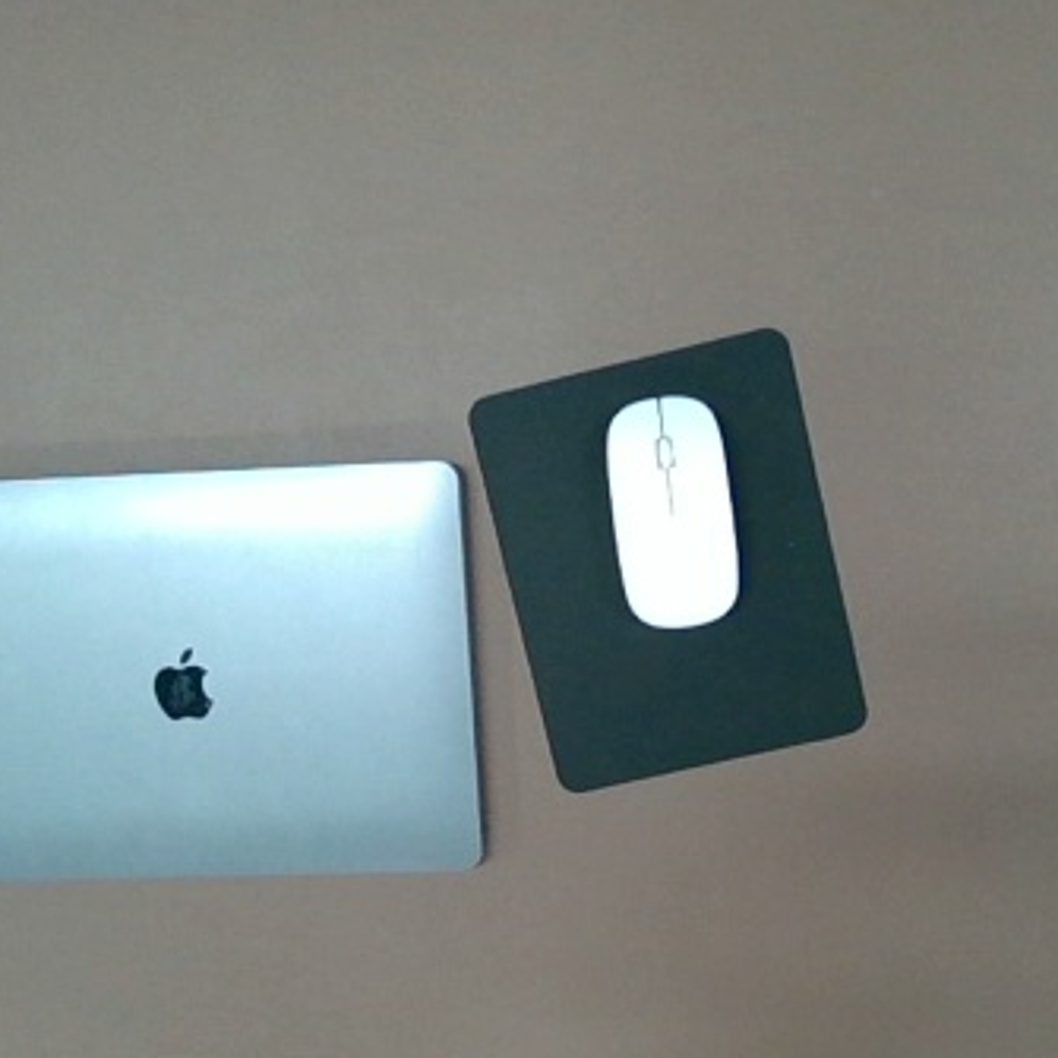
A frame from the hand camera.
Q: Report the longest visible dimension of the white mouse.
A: approx. 11.1cm
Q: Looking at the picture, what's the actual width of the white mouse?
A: approx. 5.9cm
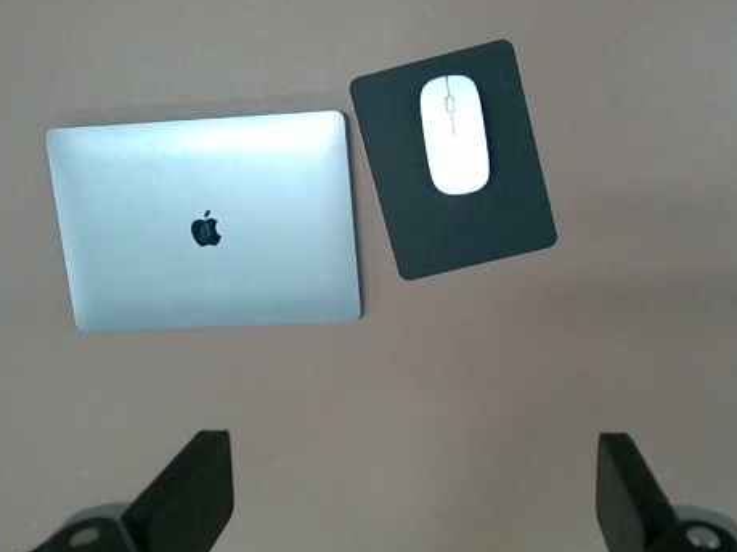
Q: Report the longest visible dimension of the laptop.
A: approx. 30.2cm
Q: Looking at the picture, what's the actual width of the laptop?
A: approx. 21.1cm
